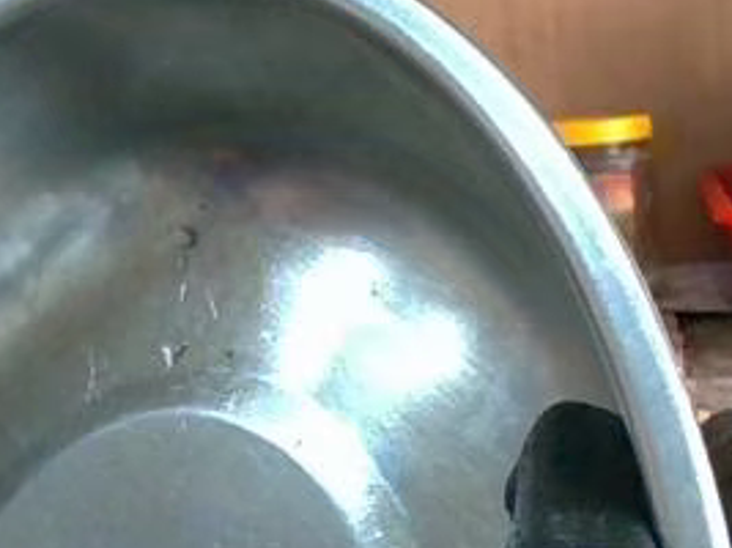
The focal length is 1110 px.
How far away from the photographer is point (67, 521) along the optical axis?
0.16 m

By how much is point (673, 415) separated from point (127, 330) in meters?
0.11

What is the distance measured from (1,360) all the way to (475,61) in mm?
109

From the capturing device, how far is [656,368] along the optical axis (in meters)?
0.07

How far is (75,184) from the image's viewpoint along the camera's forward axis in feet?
0.55

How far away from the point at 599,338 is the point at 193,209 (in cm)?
9.3

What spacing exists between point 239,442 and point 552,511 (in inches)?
3.10

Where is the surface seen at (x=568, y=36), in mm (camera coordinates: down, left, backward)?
(-153, -131, -717)

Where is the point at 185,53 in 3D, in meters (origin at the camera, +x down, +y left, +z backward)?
(-0.026, 0.021, -0.138)

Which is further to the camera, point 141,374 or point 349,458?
point 141,374

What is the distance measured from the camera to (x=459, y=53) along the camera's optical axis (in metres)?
0.09

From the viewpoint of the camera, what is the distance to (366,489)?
0.13m

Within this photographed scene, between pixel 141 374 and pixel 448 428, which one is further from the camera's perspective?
pixel 141 374

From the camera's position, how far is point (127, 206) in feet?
0.54

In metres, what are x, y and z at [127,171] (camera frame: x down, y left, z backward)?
(-0.014, 0.032, -0.163)

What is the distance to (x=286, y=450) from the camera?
0.14 m

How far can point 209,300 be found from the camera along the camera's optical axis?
0.16 metres

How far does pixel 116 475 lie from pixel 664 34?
2.017ft

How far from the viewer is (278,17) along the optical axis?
119mm
